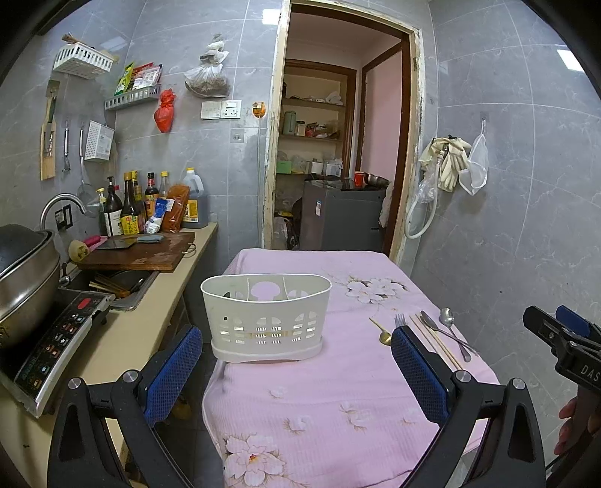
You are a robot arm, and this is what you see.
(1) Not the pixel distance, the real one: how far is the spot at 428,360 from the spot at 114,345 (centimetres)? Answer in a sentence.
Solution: The segment joining the spot at 428,360 and the spot at 114,345 has a length of 45.7 cm.
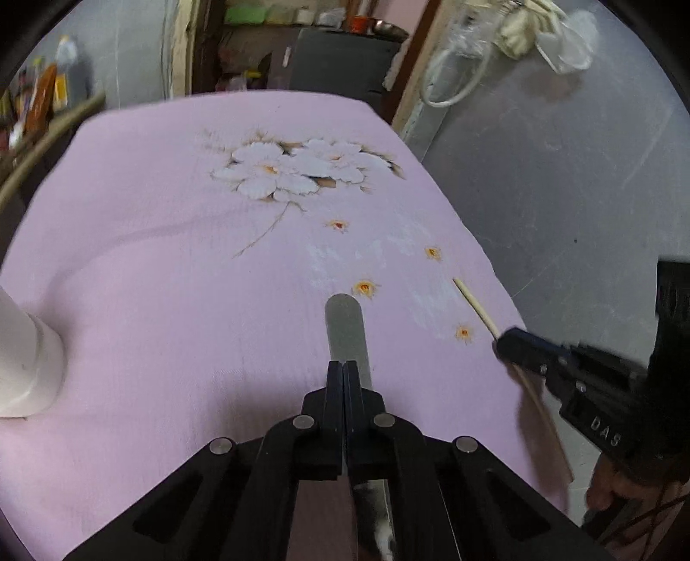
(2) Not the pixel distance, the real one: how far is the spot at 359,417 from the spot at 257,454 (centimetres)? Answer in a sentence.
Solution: The segment joining the spot at 359,417 and the spot at 257,454 has a length of 3.5 cm.
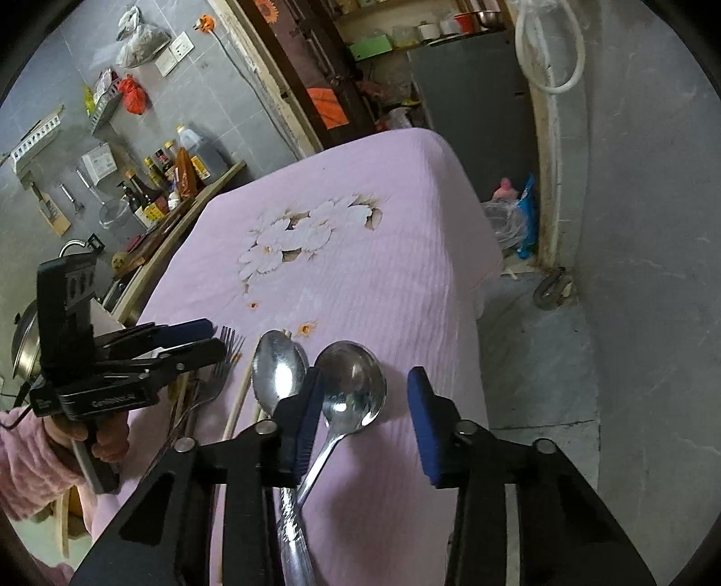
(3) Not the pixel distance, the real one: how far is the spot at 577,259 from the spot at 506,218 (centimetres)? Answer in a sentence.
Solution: The segment joining the spot at 577,259 and the spot at 506,218 has a length of 33.5 cm.
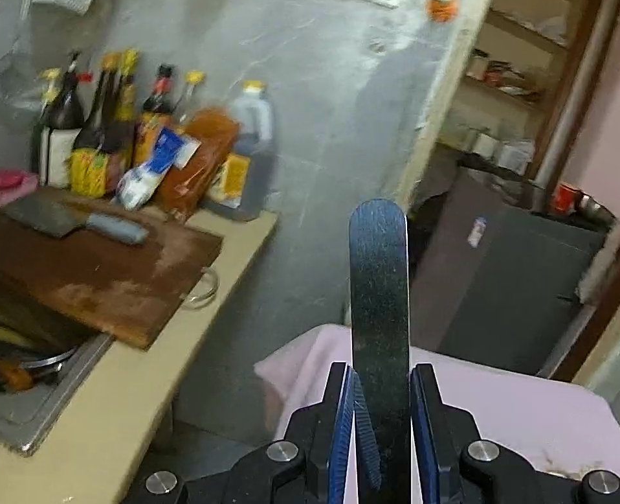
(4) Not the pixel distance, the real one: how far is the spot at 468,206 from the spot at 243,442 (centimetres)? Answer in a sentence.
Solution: The segment joining the spot at 468,206 and the spot at 243,442 has a length of 111.0 cm.
